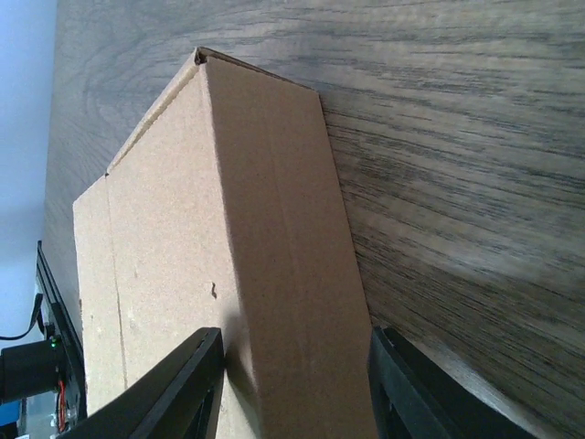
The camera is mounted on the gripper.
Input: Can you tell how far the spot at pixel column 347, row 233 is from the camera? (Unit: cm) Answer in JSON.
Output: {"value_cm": 12}
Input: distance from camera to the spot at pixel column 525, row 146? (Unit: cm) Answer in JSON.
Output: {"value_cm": 9}
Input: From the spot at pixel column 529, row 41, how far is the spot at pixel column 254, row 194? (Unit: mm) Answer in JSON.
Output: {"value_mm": 80}
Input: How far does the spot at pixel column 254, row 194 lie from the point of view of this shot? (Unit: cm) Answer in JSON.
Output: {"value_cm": 10}
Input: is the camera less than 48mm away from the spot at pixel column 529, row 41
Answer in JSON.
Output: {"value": false}
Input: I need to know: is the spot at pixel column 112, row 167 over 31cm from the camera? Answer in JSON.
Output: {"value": false}
